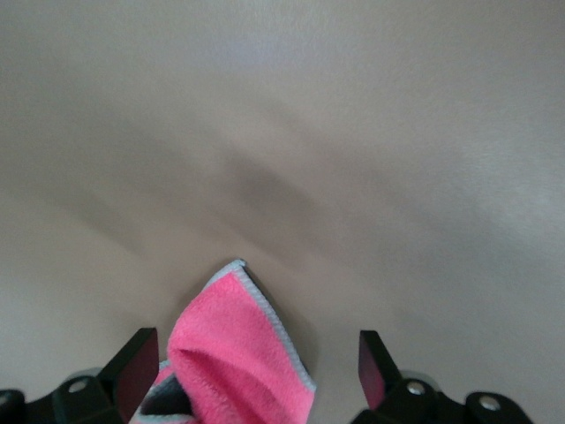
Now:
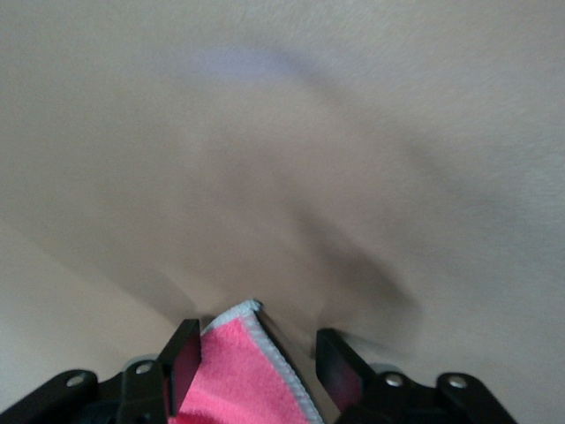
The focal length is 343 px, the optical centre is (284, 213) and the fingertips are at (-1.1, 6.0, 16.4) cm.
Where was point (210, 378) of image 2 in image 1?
[209, 319]
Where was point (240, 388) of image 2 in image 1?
[231, 326]
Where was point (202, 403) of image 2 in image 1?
[200, 343]
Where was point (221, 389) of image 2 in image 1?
[216, 327]
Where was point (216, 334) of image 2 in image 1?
[215, 285]
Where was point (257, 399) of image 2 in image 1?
[243, 334]
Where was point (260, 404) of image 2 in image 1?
[245, 337]
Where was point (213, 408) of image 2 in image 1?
[208, 346]
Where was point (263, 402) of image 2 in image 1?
[247, 335]
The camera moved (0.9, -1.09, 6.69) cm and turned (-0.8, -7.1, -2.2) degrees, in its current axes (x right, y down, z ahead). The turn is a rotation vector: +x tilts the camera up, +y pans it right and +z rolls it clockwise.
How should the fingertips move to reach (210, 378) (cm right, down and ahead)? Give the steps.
Match in image 1: (209, 319)
Lens distortion: small
With the camera's turn undone = (209, 319) rotated by (0.8, 7.1, 2.2) degrees = (249, 310)
Shift in y = 310 - 378 = -68 px
Pixels from centre = 310 - 213 = 97 px
Depth = (focal length * move down - pixels from centre * move ahead) / shift = (343 * (-1.09) - 97 * 6.69) / (-68) = (-373.87 - 648.93) / (-68) = -1022.8 / (-68) = 15.0 cm
Right of the camera = (x - centre x) * depth / focal length = (210 - 284) * 15.0 / 343 = -3.2 cm
Down from the camera = (y - centre y) * depth / focal length = (378 - 213) * 15.0 / 343 = 7.2 cm
From the fingertips = (right, down, depth) - fingertips = (-3.2, 7.2, 15.0) - (-1.1, 6.0, 16.4) = (-2.1, 1.2, -1.4) cm
Between the fingers? maybe
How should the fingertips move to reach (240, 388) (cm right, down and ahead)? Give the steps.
Match in image 1: (231, 326)
Lens distortion: small
With the camera's turn undone = (231, 326) rotated by (0.8, 7.1, 2.2) degrees = (270, 318)
Shift in y = 318 - 388 = -70 px
Pixels from centre = 318 - 213 = 105 px
Depth = (focal length * move down - pixels from centre * move ahead) / shift = (343 * (-1.09) - 105 * 6.69) / (-70) = (-373.87 - 702.45) / (-70) = -1076.32 / (-70) = 15.4 cm
Right of the camera = (x - centre x) * depth / focal length = (240 - 284) * 15.4 / 343 = -2.0 cm
Down from the camera = (y - centre y) * depth / focal length = (388 - 213) * 15.4 / 343 = 7.9 cm
From the fingertips = (right, down, depth) - fingertips = (-2.0, 7.9, 15.4) - (-1.1, 6.0, 16.4) = (-0.9, 1.9, -1.0) cm
Between the fingers? no
